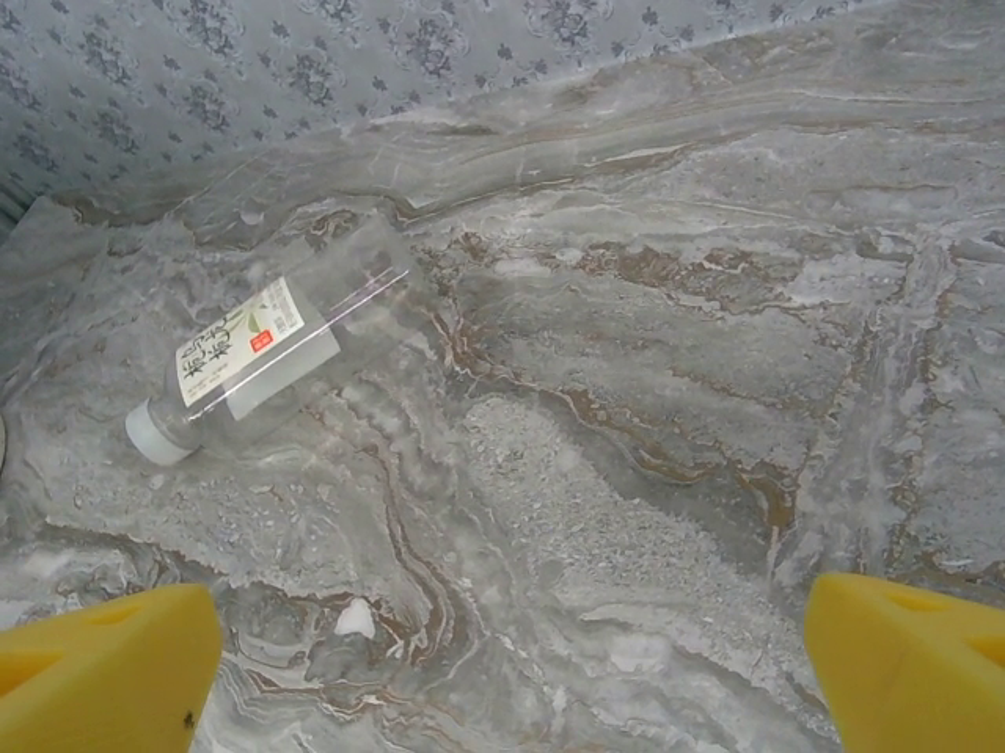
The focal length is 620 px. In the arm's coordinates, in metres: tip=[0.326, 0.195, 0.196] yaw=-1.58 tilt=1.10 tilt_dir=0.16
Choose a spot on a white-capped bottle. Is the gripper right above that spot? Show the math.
White-capped bottle: at (259, 353)
Going straight down, the gripper lands at: (665, 731)
Error right in the image ≈ -0.182 m
Error up in the image ≈ 0.185 m
Image right, in the arm's axes = (cos(yaw), sin(yaw)) = (cos(-1.58), sin(-1.58)) = (-0.009, -1.000)
Image up, in the arm's axes = (-sin(yaw), cos(yaw)) = (1.000, -0.009)
Move = error right * image right + error up * image up = -0.182 * (-0.009, -1.000) + 0.185 * (1.000, -0.009) = (0.187, 0.180) m
Target = tip + move = (0.326, 0.195) + (0.187, 0.180) = (0.513, 0.375) m
Distance to move = sqrt(0.187^2 + 0.180^2) = 0.260 m
Lined up (within 0.02 m)? 0.260 >= 0.02, so no
